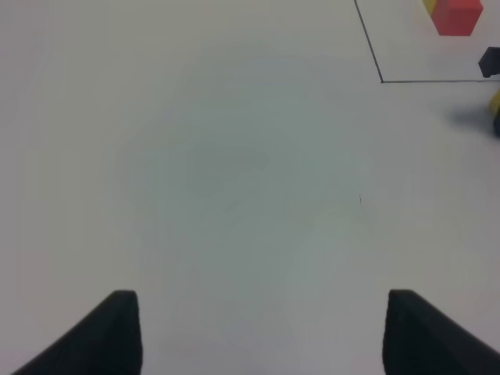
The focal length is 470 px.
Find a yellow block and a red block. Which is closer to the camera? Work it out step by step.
Yellow block: pixel (495, 101), depth ≈ 46.9 cm
Red block: pixel (455, 17), depth ≈ 54.6 cm
Comparison: 46.9 < 54.6
Answer: yellow block
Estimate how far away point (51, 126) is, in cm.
45.7
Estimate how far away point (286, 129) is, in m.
0.466
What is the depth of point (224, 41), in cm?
54.2
